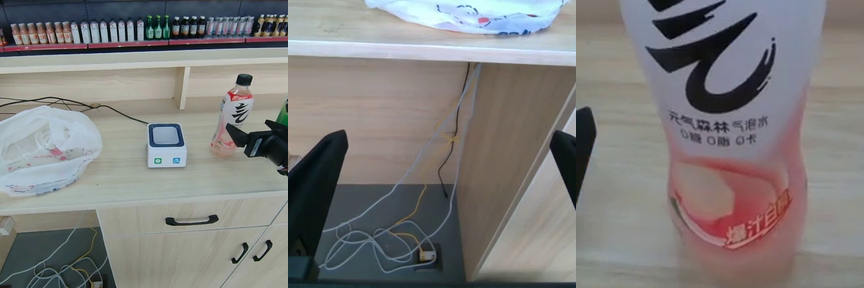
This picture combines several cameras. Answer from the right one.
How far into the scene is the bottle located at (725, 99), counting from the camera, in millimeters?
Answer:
133 millimeters
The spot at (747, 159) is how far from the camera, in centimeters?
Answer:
15.6 centimeters
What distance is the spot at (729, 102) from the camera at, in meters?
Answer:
0.134 meters
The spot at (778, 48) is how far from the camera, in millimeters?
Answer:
124 millimeters
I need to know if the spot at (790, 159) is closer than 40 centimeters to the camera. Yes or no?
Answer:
Yes
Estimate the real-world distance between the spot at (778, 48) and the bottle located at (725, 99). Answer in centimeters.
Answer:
2.2 centimeters
